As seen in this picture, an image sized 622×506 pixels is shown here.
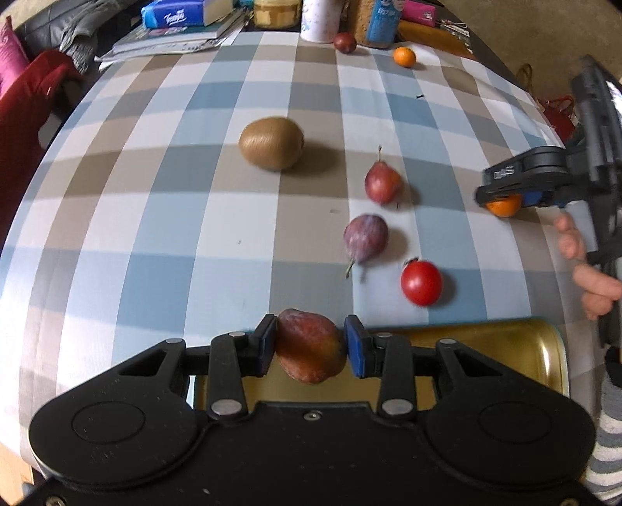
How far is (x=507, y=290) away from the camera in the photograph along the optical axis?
0.785 ft

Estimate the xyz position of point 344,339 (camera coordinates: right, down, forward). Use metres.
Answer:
(0.016, 0.043, 0.142)

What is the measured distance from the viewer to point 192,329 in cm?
20.0

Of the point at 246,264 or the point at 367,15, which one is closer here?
the point at 246,264

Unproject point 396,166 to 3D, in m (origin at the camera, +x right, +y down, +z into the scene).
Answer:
(0.087, -0.091, 0.287)

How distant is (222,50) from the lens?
37.5cm

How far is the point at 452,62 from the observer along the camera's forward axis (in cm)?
41.2

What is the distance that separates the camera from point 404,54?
1.222ft

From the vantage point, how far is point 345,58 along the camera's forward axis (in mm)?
382

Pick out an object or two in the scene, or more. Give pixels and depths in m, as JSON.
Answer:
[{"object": "red pear", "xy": [309, 348], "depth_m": 0.131}, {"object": "gold tray", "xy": [505, 350], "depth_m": 0.211}]

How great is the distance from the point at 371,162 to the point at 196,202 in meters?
0.177

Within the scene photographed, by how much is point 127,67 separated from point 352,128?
417 mm

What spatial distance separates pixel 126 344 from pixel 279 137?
21.3cm

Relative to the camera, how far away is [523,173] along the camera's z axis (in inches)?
7.34

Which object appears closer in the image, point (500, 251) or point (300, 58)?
point (500, 251)

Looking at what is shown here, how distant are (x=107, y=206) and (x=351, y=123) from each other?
281mm

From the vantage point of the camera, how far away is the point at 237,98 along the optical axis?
31.5 cm

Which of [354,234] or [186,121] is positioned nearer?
[354,234]
